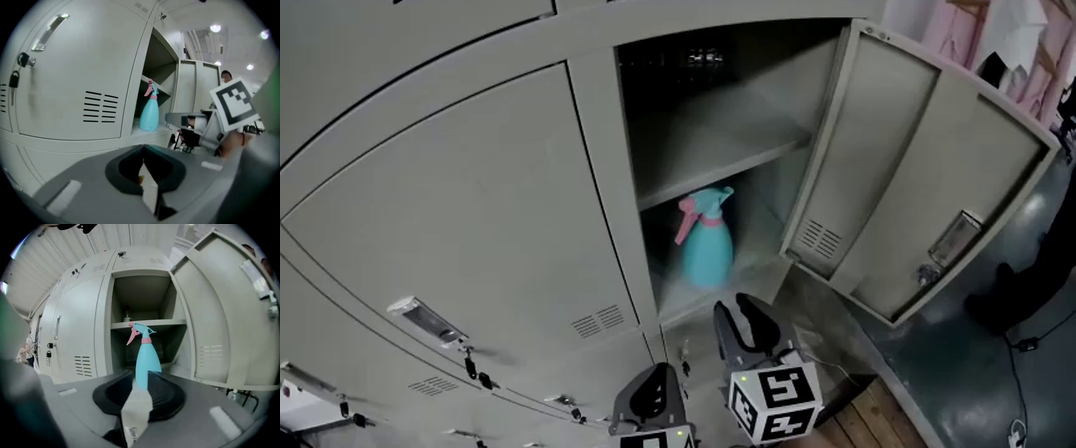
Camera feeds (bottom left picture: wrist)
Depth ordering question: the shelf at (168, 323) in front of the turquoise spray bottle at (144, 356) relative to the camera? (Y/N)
N
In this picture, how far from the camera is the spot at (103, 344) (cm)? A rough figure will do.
16 centimetres
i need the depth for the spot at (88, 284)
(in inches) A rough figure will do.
7 inches
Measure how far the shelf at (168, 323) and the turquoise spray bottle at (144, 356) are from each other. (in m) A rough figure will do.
0.14 metres
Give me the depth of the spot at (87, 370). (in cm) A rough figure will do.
15 centimetres
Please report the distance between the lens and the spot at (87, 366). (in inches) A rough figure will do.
6 inches
